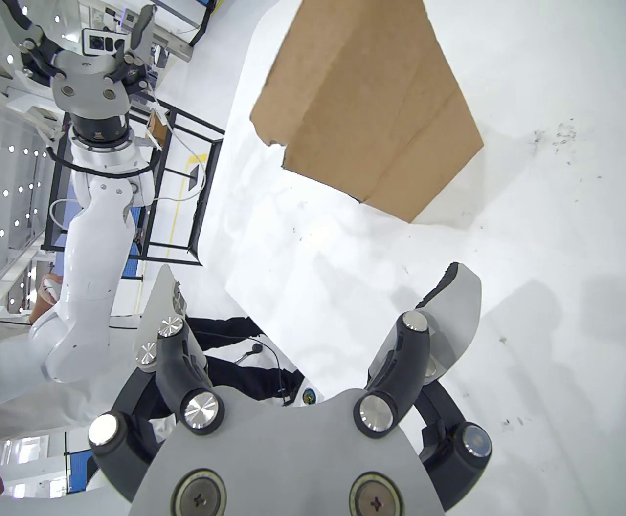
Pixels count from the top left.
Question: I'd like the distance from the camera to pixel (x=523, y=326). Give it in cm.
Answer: 13.9 centimetres

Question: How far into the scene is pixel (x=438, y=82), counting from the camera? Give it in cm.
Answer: 11.7 centimetres

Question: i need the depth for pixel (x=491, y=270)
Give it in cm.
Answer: 15.6 centimetres

